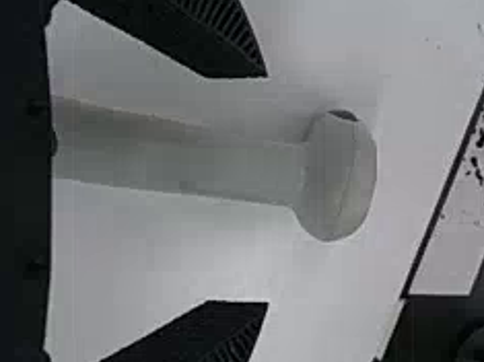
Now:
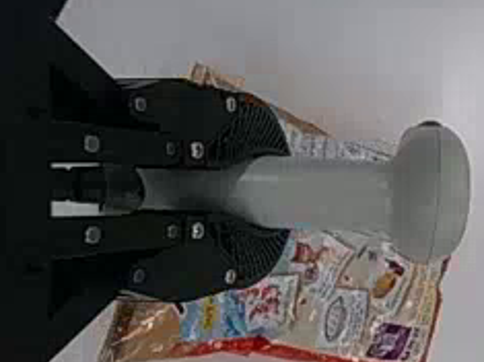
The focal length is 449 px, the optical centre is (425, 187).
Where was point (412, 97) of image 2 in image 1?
out of view
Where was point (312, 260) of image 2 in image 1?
out of view
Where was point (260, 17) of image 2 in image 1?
out of view
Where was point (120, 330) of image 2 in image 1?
out of view
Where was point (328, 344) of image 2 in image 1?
out of view
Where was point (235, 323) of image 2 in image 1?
out of view
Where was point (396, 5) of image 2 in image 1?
out of view
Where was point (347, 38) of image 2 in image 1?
out of view
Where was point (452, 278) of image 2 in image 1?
out of view
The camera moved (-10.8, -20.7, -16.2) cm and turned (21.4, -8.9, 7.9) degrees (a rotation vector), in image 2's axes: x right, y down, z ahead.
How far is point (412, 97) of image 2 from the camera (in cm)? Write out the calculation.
Same point in image 1: out of view, so can't triangulate
Depth by eye ~ 39.0 cm
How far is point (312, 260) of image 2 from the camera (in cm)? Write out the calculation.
Same point in image 1: out of view, so can't triangulate
Depth by eye ~ 28.3 cm
